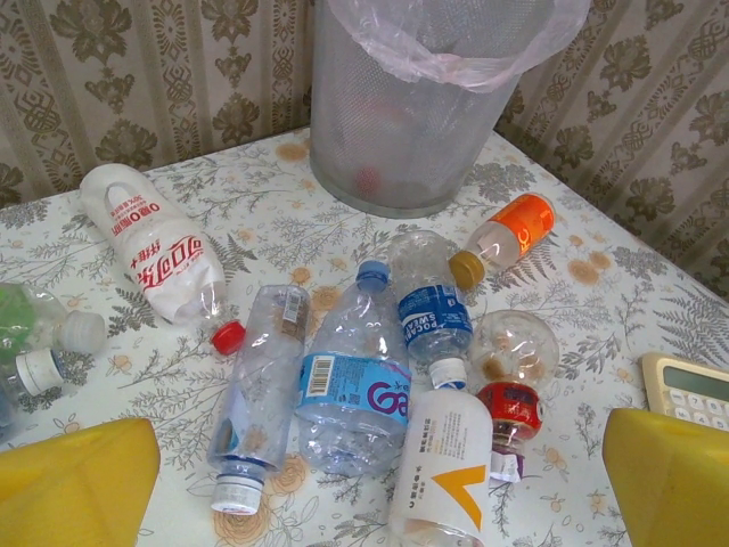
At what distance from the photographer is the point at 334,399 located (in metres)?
0.339

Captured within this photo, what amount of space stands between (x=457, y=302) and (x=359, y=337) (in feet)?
0.309

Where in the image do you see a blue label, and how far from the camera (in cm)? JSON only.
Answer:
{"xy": [355, 382], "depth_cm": 34.9}

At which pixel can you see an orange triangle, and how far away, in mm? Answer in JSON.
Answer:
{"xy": [460, 497], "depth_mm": 292}

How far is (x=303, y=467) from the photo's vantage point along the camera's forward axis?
34.8 centimetres

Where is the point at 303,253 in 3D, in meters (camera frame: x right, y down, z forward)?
(-0.072, -0.023, 0.490)

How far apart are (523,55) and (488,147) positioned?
0.309 meters

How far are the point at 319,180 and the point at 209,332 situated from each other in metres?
0.249

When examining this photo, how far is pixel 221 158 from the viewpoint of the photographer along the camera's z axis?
564mm

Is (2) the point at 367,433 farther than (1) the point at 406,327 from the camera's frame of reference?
No

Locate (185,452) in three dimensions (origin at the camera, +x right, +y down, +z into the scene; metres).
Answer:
(-0.141, 0.138, 0.340)

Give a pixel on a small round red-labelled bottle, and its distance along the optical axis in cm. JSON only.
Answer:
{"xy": [509, 393], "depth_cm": 36.7}

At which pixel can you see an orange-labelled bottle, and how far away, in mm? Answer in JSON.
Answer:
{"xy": [509, 231], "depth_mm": 491}

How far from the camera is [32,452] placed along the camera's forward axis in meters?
0.077

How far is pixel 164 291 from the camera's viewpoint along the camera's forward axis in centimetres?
38.7

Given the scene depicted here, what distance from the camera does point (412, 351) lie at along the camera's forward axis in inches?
16.03

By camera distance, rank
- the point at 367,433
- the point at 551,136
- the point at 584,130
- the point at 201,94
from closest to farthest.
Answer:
the point at 367,433
the point at 201,94
the point at 584,130
the point at 551,136

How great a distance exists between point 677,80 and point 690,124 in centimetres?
6.1

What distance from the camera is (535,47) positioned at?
392 millimetres

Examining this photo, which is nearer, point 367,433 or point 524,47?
point 367,433

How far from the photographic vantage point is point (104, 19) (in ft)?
1.361
